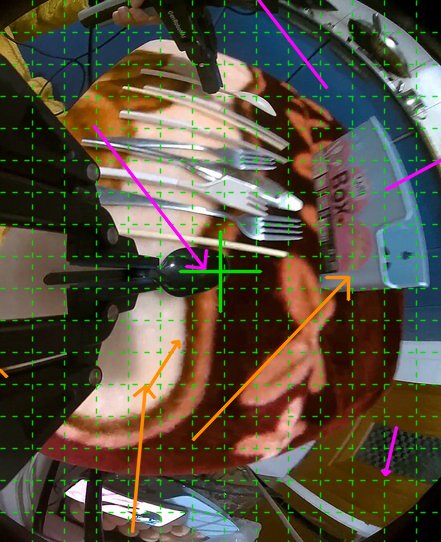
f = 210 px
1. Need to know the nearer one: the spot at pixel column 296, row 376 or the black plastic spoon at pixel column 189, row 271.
black plastic spoon at pixel column 189, row 271
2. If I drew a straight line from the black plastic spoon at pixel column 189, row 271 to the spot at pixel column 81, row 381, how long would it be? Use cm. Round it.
8
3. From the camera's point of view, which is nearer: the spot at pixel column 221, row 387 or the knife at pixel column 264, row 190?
spot at pixel column 221, row 387
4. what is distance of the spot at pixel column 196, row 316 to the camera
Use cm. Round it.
15
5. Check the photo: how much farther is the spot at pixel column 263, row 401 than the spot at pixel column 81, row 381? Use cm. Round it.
10
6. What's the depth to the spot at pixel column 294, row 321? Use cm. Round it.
18
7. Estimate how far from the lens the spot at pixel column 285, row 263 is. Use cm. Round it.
18
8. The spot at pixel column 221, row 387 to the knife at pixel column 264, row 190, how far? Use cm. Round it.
18
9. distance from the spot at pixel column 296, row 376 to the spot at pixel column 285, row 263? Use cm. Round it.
11
